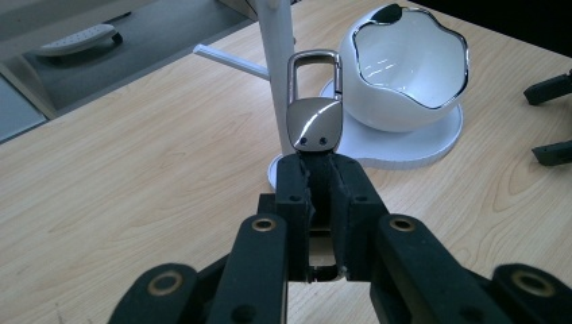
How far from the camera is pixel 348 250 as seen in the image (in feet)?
0.27

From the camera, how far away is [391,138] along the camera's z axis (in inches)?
12.67

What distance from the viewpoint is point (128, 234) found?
0.29 metres

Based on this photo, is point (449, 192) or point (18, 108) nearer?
point (449, 192)

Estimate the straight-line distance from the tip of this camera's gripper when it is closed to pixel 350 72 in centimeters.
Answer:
19.6

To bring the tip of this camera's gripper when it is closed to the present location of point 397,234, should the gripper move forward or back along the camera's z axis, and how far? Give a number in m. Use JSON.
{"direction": "back", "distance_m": 0.045}

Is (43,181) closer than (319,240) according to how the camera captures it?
No

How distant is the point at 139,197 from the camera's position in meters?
0.32

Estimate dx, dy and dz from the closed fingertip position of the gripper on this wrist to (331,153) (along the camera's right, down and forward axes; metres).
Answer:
(0.008, -0.011, 0.000)

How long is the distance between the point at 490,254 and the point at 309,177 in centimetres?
23.6

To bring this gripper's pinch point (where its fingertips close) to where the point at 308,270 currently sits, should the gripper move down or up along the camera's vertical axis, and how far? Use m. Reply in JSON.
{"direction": "down", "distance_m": 0.024}

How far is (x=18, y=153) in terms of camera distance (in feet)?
1.23

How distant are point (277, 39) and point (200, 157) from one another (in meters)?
0.20

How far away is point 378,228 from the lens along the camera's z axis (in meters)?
0.07

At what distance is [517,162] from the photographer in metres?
0.31

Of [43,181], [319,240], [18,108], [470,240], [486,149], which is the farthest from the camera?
[18,108]

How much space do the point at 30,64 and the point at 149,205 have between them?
77.02 inches

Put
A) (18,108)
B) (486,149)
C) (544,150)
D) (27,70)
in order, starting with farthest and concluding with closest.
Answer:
(27,70), (18,108), (486,149), (544,150)

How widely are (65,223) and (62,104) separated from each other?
4.666 ft

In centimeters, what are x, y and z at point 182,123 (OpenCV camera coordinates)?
(-13.5, -5.1, 38.3)

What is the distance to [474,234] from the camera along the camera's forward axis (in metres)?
0.26

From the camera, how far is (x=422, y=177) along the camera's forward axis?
30.6 cm

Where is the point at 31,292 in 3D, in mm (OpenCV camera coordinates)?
(-232, 118, 265)

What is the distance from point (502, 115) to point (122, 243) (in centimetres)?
44.8

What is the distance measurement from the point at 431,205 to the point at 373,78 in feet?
0.53

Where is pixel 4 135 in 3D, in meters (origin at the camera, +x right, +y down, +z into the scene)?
(-1.160, -0.110, 1.199)

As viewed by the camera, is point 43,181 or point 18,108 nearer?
point 43,181
